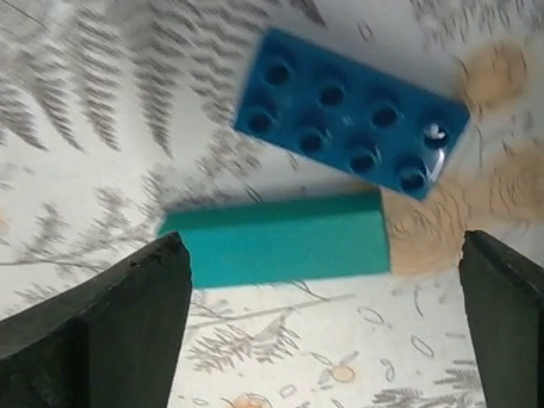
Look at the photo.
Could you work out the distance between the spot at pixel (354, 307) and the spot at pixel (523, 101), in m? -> I'd say 0.097 m.
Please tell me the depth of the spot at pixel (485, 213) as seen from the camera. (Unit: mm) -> That's 194 mm.
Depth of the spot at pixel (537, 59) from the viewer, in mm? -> 164 mm.
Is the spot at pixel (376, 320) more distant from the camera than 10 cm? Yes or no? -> Yes
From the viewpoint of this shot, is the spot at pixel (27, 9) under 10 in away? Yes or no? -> Yes
